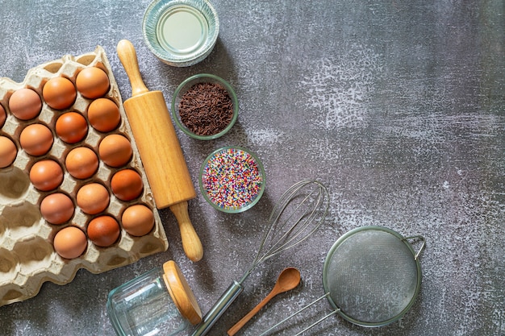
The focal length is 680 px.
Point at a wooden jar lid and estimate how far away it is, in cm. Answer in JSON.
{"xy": [181, 292], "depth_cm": 90.5}
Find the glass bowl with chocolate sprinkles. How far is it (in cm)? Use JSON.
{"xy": [205, 106], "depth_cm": 97.5}
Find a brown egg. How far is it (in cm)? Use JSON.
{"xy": [56, 208], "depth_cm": 91.9}
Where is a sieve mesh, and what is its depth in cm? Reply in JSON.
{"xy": [371, 276], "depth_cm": 99.2}
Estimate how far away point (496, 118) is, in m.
1.02
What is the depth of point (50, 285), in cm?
99.4
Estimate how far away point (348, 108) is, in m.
1.01
